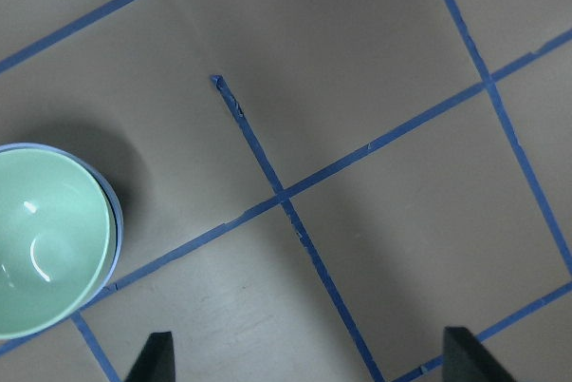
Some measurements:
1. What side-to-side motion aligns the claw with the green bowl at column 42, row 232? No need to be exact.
left: 24 centimeters
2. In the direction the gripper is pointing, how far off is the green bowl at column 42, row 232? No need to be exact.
~26 centimeters
